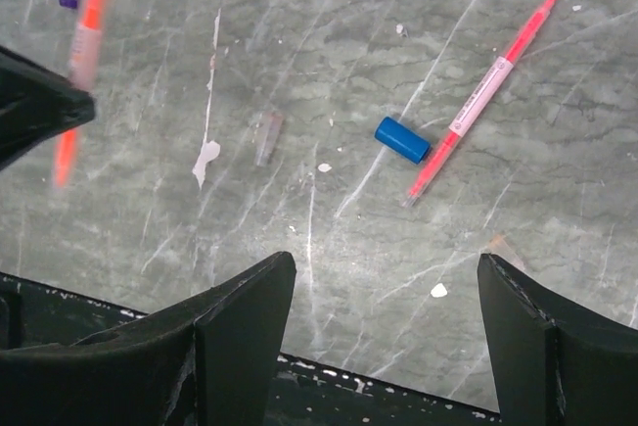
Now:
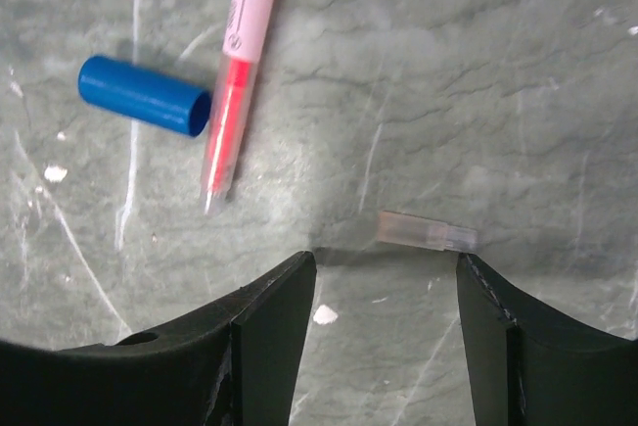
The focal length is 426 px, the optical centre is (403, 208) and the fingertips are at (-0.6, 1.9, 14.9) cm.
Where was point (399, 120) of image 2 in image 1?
[519, 182]
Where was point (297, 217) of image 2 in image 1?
[447, 223]
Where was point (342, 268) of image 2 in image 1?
[461, 261]
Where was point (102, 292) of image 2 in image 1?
[309, 243]
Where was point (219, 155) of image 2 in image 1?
[423, 178]
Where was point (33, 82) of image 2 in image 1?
[341, 121]
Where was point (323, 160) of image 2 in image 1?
[473, 194]
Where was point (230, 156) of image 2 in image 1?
[428, 180]
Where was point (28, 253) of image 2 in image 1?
[281, 208]
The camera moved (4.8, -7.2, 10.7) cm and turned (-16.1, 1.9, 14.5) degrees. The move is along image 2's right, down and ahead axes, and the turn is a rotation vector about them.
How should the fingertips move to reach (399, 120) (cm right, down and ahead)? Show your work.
Match in image 1: (519, 182)
Lens distortion: small
Corrected for the turn = (519, 182) rotated by (16.1, -1.9, -14.5) degrees = (485, 29)
Disparity in y = 29 − 120 = -91 px
Pixels from centre = 29 − 208 = -179 px
Depth = (focal length × move down − pixels from centre × move ahead) / disparity = (426 × (-7.2) − (-179) × 10.7) / (-91) = (-3067.2 − (-1915.3)) / (-91) = -1151.9 / (-91) = 12.7 cm
Right of the camera = (x − centre x) × depth / focal length = (399 − 403) × 12.7 / 426 = -0.1 cm
Down from the camera = (y − centre y) × depth / focal length = (120 − 208) × 12.7 / 426 = -2.6 cm
Offset = (right, down, depth) − fingertips = (-0.1, -2.6, 12.7) − (-0.6, 1.9, 14.9) = (0.5, -4.5, -2.2) cm
If I closed now, would that point be between the fingertips? no
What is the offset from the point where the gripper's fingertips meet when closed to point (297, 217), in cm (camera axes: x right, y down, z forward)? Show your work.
Match in image 1: (447, 223)
Lens distortion: small
Corrected for the turn = (447, 223) rotated by (16.1, -1.9, -14.5) degrees = (421, 92)
Disparity in y = 92 − 217 = -125 px
Pixels from centre = 92 − 208 = -116 px
Depth = (focal length × move down − pixels from centre × move ahead) / disparity = (426 × (-7.2) − (-116) × 10.7) / (-125) = (-3067.2 − (-1241.2)) / (-125) = -1826 / (-125) = 14.6 cm
Right of the camera = (x − centre x) × depth / focal length = (297 − 403) × 14.6 / 426 = -3.6 cm
Down from the camera = (y − centre y) × depth / focal length = (217 − 208) × 14.6 / 426 = 0.3 cm
Offset = (right, down, depth) − fingertips = (-3.6, 0.3, 14.6) − (-0.6, 1.9, 14.9) = (-3.0, -1.6, -0.3) cm
If I closed now, would that point be between the fingertips? maybe
